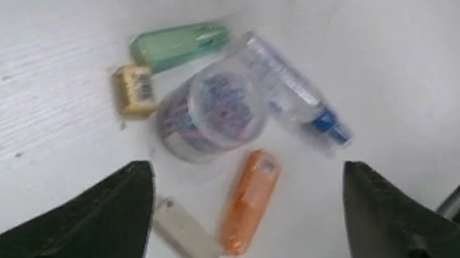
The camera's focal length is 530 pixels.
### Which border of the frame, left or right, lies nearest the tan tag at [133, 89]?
Left

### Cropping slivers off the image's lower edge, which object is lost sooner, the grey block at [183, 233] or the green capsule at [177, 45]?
The grey block

